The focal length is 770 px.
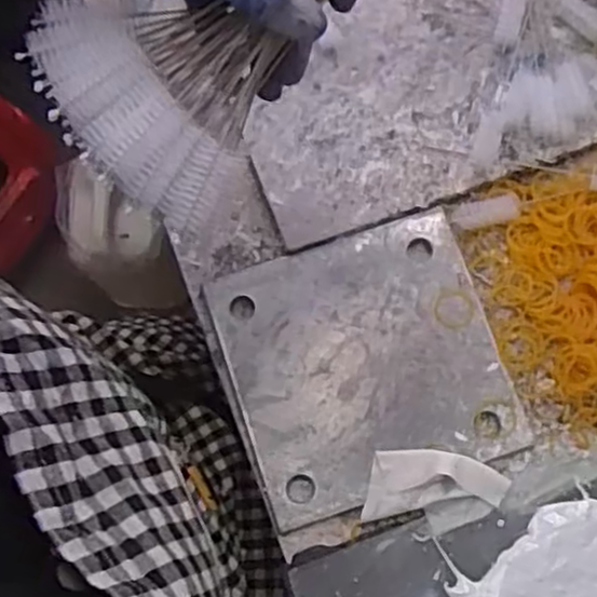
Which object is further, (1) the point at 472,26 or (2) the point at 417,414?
(1) the point at 472,26

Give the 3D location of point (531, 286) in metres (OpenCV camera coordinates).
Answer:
(0.175, -0.009, 0.565)

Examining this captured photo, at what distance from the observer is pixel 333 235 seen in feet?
1.93

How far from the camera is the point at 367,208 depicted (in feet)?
1.94

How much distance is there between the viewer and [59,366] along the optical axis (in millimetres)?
322

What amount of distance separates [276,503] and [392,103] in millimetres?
321

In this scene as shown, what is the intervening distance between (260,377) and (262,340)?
0.091 feet

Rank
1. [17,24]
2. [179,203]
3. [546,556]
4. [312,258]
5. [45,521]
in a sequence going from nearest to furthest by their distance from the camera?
[45,521]
[179,203]
[546,556]
[312,258]
[17,24]

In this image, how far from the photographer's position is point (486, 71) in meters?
0.62

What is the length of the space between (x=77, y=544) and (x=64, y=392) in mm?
69

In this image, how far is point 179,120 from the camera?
396 mm

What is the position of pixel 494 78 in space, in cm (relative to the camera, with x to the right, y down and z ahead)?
(15.6, -17.3, 61.4)

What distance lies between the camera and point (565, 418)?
0.53 meters

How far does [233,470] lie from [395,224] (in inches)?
9.10

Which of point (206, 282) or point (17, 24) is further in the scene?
point (17, 24)

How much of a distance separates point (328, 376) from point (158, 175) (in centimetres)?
21.7

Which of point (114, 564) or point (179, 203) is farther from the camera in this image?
point (179, 203)

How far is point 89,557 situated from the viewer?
272 millimetres

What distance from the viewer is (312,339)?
565 mm

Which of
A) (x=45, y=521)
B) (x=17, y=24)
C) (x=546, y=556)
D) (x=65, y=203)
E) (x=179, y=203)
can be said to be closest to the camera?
(x=45, y=521)

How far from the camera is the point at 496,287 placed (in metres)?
0.57

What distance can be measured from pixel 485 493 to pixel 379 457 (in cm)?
7.8

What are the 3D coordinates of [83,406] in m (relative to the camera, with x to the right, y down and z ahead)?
(-0.090, 0.046, 0.326)
